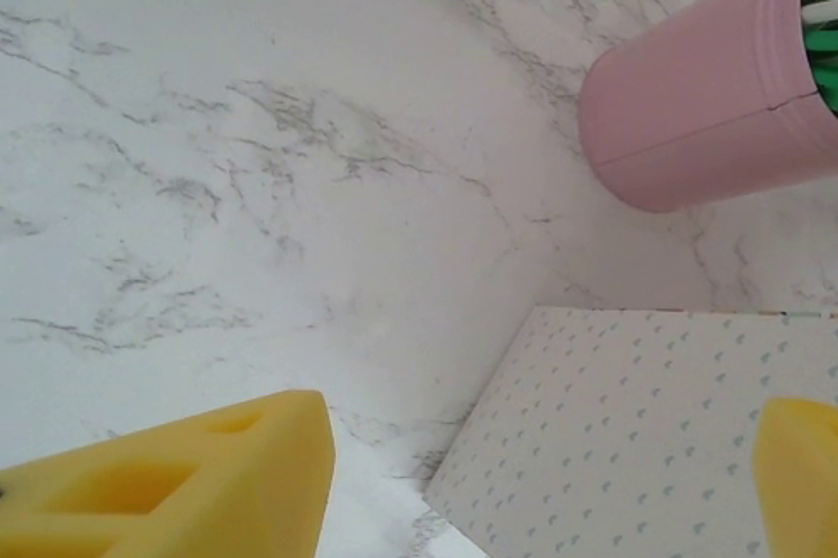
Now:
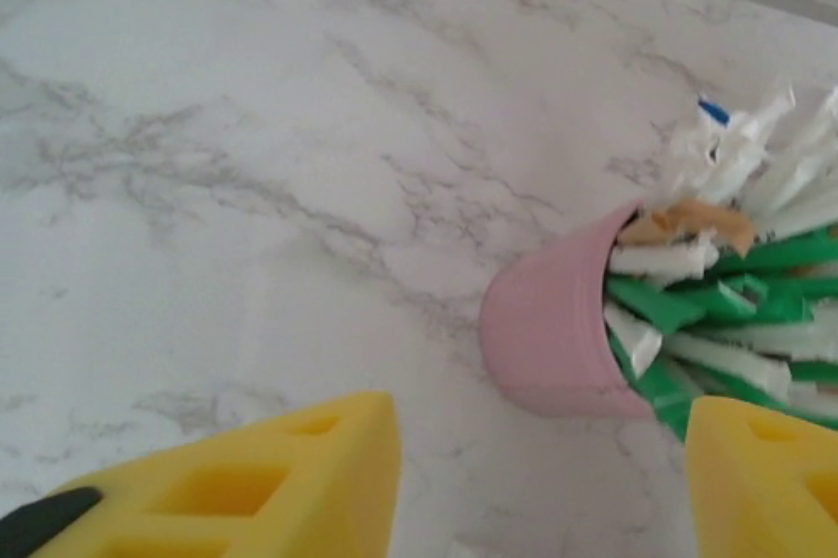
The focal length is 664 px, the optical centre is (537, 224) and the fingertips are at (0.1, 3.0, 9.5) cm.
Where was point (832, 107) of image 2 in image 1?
out of view
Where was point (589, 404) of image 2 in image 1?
[733, 144]
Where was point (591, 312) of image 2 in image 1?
[781, 12]
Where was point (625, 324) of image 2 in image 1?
[837, 4]
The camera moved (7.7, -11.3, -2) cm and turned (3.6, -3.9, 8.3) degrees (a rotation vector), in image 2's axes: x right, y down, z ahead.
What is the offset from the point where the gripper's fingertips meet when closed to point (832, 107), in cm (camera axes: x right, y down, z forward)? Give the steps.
Match in image 1: out of view, so can't triangulate
Depth by eye ≈ 23.7 cm
Right of the camera = (x - centre x) × depth / focal length = (832 - 537) × 23.7 / 664 = 10.5 cm
Down from the camera = (y - centre y) × depth / focal length = (107 - 224) × 23.7 / 664 = -4.2 cm
Offset = (right, down, depth) - fingertips = (10.5, -4.2, 23.7) - (0.1, 3.0, 9.5) = (10.4, -7.2, 14.2) cm
If I closed now, would that point be between the fingertips? no
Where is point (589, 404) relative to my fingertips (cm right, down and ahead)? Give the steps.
Match in image 1: (733, 144)
Lens distortion: small
With the camera's turn undone = (733, 144) rotated by (-3.6, 3.9, -8.3) degrees = (771, 154)
Parallax in y = 154 - 404 = -250 px
Pixels from centre = 154 - 224 = -70 px
Depth = (focal length × move down - pixels from centre × move ahead) / parallax = (664 × (-11.3) - (-70) × (-2)) / (-250) = (-7503.2 - 140) / (-250) = -7643.2 / (-250) = 30.6 cm
Right of the camera = (x - centre x) × depth / focal length = (589 - 537) × 30.6 / 664 = 2.4 cm
Down from the camera = (y - centre y) × depth / focal length = (404 - 224) × 30.6 / 664 = 8.3 cm
Offset = (right, down, depth) - fingertips = (2.4, 8.3, 30.6) - (0.1, 3.0, 9.5) = (2.3, 5.3, 21.1) cm
If I closed now, would that point be between the fingertips? no
